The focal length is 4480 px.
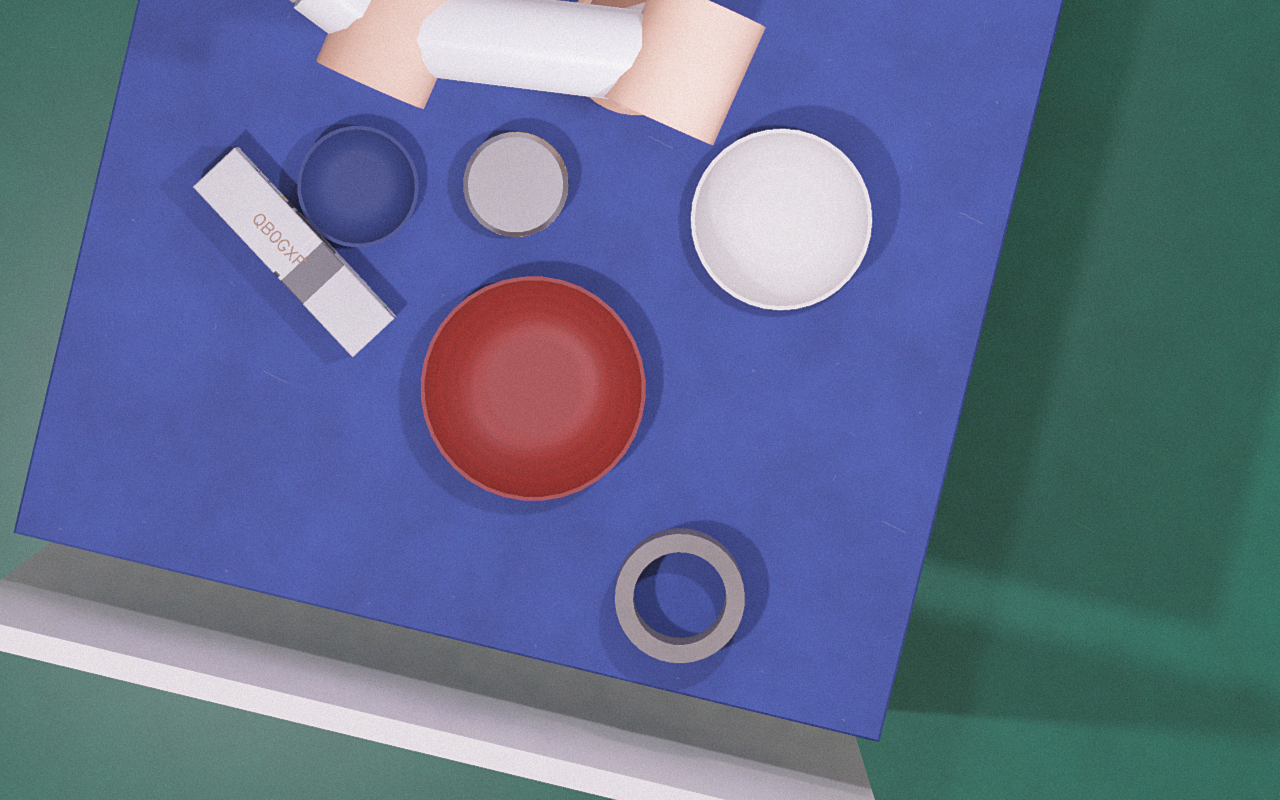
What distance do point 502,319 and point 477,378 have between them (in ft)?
0.175

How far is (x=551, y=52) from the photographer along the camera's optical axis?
3324 mm

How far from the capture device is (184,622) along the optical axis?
148.59 inches

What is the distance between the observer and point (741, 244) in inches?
144.04

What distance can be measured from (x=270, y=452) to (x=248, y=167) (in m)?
0.238

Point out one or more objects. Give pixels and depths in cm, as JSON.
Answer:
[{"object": "can", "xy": [516, 184], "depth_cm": 362.6}]

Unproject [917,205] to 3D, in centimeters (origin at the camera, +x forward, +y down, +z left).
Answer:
(366.1, -15.9, -22.7)

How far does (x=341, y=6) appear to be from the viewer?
10.970 ft

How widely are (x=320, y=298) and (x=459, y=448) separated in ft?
0.548

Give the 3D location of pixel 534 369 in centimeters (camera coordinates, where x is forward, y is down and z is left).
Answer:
(366.8, -2.5, 8.6)

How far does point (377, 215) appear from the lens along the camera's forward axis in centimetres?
365.8

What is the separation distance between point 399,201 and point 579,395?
0.710ft

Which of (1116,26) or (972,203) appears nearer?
(972,203)

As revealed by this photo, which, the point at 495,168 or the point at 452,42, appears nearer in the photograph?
the point at 452,42

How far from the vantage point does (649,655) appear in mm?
3640

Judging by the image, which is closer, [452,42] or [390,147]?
[452,42]

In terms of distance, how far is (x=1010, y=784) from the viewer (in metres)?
4.426

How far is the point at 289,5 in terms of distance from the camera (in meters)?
3.651
